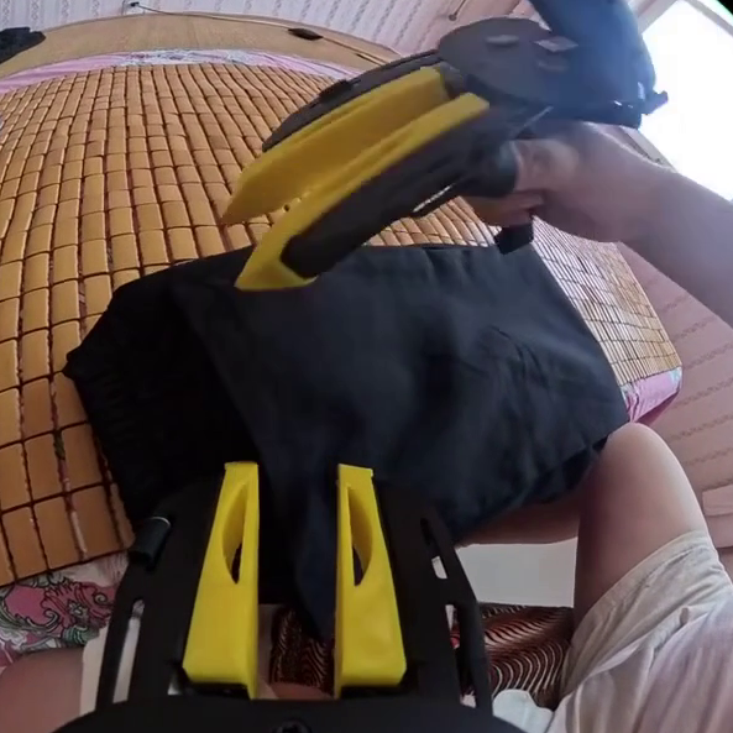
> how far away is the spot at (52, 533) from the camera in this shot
139 mm.
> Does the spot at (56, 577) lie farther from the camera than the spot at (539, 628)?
Nope.
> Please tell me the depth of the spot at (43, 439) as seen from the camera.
165 mm.
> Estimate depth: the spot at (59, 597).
127 mm.
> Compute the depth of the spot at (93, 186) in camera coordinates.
301 mm.
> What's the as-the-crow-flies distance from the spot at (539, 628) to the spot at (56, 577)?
534 mm.
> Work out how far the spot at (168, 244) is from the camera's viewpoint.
298 mm.
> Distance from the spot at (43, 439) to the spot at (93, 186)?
310 mm.
